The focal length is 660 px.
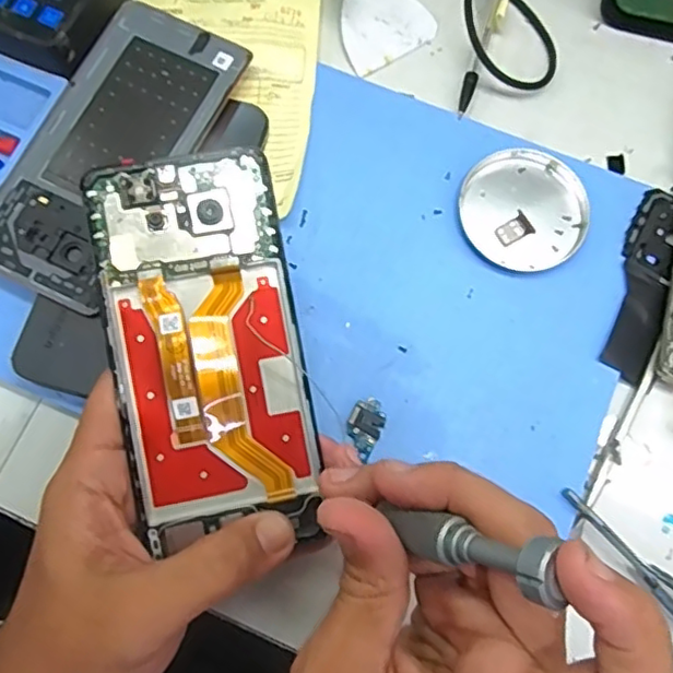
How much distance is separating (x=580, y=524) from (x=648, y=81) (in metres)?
0.25

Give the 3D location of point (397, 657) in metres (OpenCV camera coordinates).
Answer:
(0.019, 0.102, 0.210)

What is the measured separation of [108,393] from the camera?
26.1cm

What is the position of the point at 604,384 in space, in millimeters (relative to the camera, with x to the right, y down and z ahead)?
(128, 23, 314)

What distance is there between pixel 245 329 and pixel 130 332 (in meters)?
0.05

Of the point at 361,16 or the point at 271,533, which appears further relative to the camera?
the point at 361,16

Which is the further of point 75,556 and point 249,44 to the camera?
point 249,44

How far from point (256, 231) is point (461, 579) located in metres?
0.15

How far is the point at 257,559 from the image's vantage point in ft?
0.81

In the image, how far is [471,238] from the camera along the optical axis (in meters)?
0.33

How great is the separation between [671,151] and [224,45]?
247 mm

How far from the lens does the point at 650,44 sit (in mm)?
378

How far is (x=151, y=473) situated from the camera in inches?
10.34

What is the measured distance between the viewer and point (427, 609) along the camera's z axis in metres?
0.23

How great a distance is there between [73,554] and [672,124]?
1.193 feet

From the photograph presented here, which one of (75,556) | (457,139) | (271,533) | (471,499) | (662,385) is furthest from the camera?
(457,139)

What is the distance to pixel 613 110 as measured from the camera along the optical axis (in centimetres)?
36.7

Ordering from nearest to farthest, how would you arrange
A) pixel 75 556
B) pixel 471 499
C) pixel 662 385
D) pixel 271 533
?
1. pixel 471 499
2. pixel 75 556
3. pixel 271 533
4. pixel 662 385

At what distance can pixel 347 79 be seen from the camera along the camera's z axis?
0.36 m

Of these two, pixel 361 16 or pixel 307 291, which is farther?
pixel 361 16

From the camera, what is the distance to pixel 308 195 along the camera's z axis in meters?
0.34

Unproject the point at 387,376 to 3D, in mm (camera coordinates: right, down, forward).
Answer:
(24, 19, 314)

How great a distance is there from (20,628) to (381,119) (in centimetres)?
28.8
